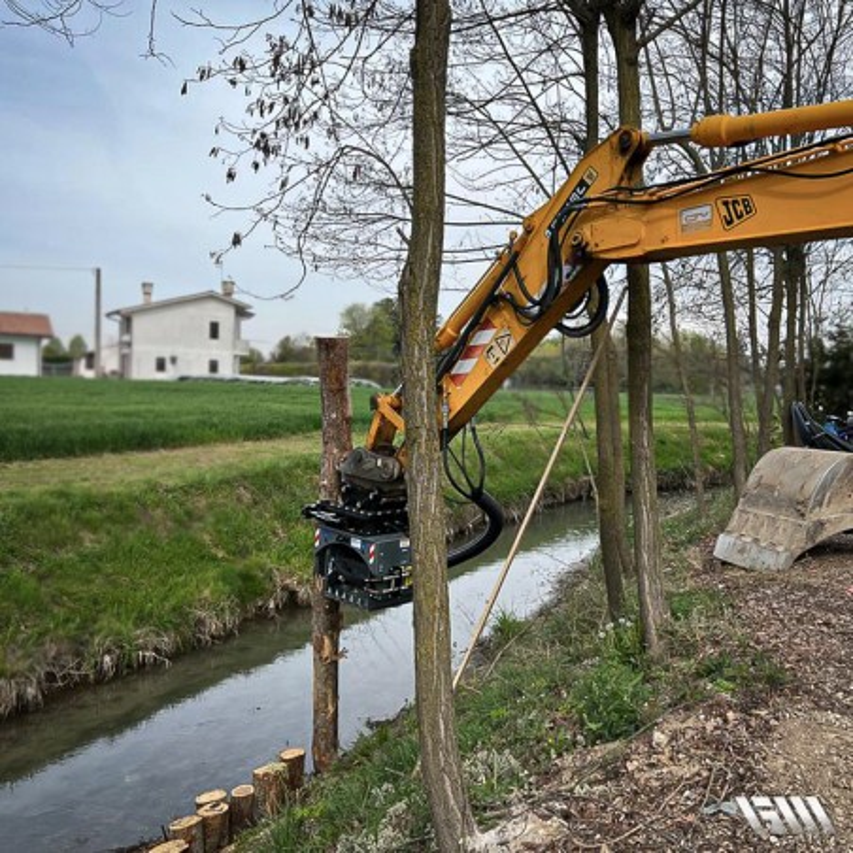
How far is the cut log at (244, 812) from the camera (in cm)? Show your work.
Edge pixels: (241, 784), (243, 830)
Real span: about 28.9 cm
Apparent span = sqrt((243 - 241)^2 + (830 - 784)^2) = 46 px
Focal length: about 930 px
Distance = focal length * real span / apparent span = 930 * 28.9 / 46 = 584.3 cm
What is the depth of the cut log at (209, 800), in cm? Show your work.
Edge pixels: (194, 803), (227, 792)
Real span: about 21.6 cm
Apparent span = sqrt((227 - 194)^2 + (803 - 792)^2) = 35 px
Distance = focal length * real span / apparent span = 930 * 21.6 / 35 = 573.9 cm
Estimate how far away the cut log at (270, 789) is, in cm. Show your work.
Edge pixels: (270, 762), (270, 816)
Real span: about 34.4 cm
Apparent span = 816 - 762 = 54 px
Distance = focal length * real span / apparent span = 930 * 34.4 / 54 = 592.4 cm
